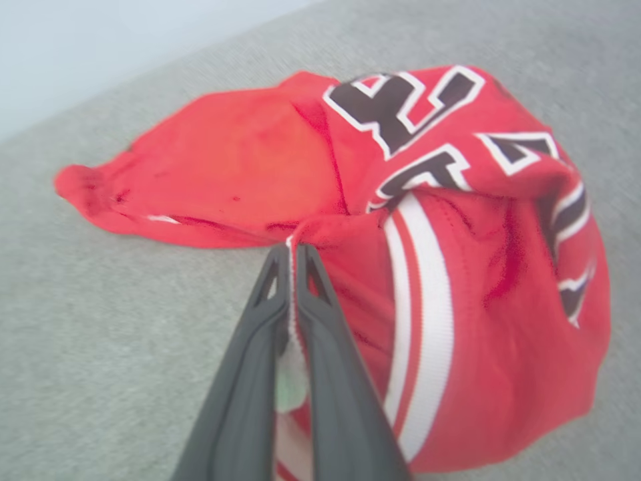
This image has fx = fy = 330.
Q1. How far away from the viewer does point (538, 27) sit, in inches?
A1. ~11.0 inches

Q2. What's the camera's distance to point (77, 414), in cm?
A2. ~16.0 centimeters

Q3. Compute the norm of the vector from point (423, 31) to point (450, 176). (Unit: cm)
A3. ~25.1 centimeters

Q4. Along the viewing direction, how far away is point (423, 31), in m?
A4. ~0.282 meters

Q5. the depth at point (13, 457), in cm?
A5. ~15.3 centimeters

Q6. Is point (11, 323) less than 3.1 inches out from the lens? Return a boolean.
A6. false

